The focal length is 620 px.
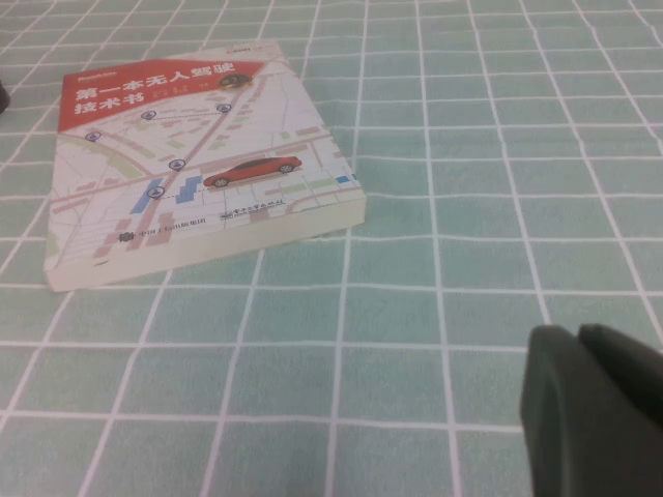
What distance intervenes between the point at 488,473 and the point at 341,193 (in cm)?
17.1

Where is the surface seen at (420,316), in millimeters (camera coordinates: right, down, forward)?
(46, 29, 299)

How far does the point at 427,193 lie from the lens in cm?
37.3

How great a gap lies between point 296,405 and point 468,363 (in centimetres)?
7.7

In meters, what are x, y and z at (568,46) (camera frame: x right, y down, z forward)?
(0.196, -0.168, 0.506)

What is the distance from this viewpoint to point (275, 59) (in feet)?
1.612

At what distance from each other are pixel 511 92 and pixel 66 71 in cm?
37.1

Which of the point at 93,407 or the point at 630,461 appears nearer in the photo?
the point at 630,461

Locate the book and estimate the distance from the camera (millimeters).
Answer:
(198,155), 394 millimeters

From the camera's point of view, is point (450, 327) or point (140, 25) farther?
point (140, 25)

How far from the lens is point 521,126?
421 millimetres

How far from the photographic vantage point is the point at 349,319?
0.301 metres

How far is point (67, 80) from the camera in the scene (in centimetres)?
49.6

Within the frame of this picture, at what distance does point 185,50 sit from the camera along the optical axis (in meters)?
0.560

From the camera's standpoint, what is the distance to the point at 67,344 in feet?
0.993

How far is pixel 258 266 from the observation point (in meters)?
0.335

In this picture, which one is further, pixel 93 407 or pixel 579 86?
pixel 579 86

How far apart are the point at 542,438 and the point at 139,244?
0.265m
